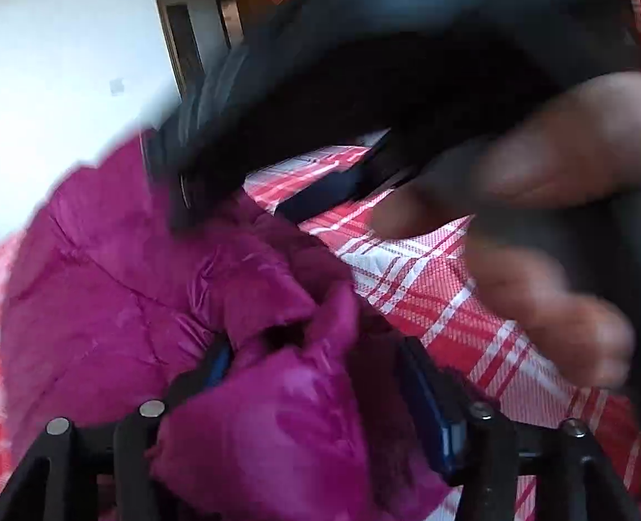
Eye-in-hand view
Comparing how far the spot at (256,8) and the spot at (83,96) are from the camera, the farther is the spot at (256,8).
Comparing how far the spot at (73,429) and the spot at (102,75) are from the camera, the farther is the spot at (102,75).
Comparing how far the spot at (142,437) and the spot at (99,39) are from the camera, the farther is the spot at (99,39).
The distance from the camera to the spot at (128,13) comes out to 1.6 m.
The distance from the spot at (102,75) to the spot at (73,429) is 2.4 m.
